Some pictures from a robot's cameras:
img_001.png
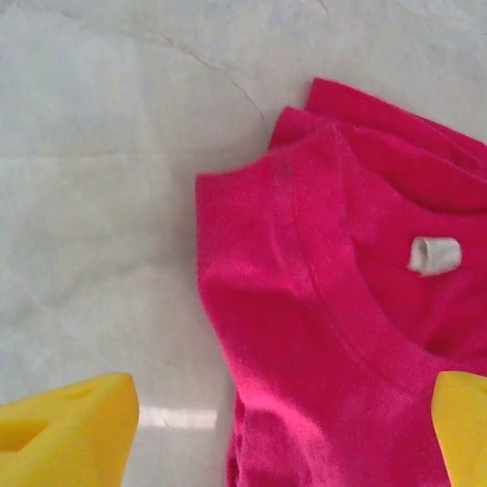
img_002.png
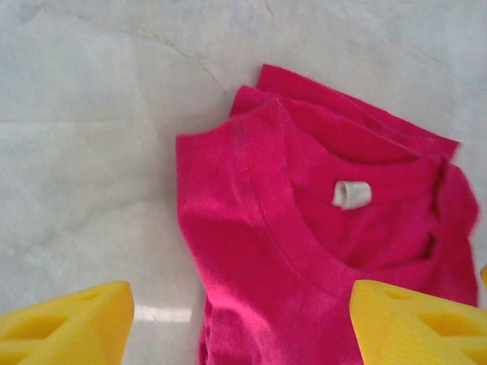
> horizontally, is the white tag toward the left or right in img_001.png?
right
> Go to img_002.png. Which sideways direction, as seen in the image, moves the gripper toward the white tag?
right
